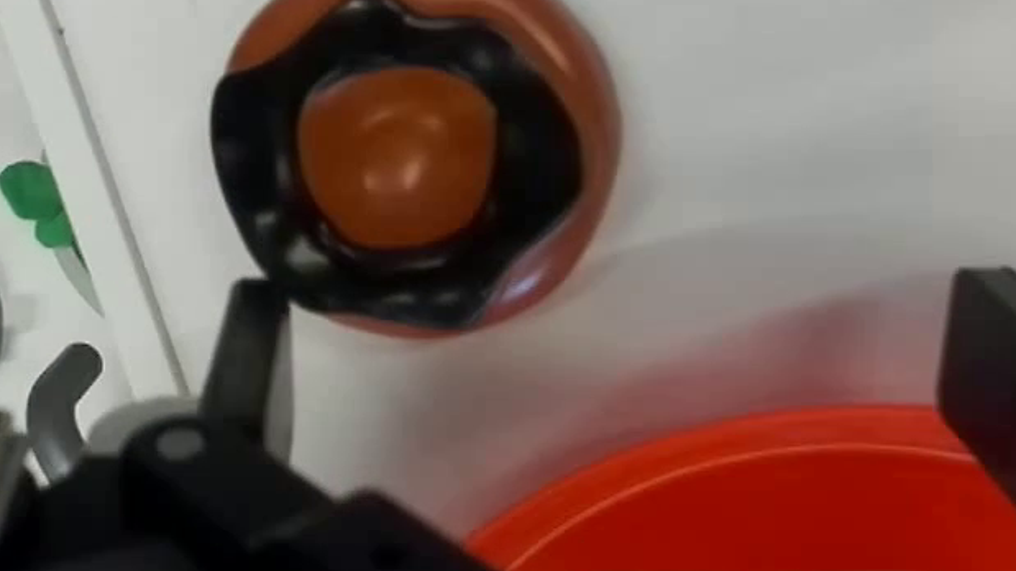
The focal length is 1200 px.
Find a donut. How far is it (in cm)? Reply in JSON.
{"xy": [417, 140], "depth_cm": 16.7}
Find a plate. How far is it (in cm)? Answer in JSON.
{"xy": [768, 519], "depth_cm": 19.3}
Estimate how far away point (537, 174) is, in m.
0.167
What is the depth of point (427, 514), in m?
0.214
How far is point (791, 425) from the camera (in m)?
0.186
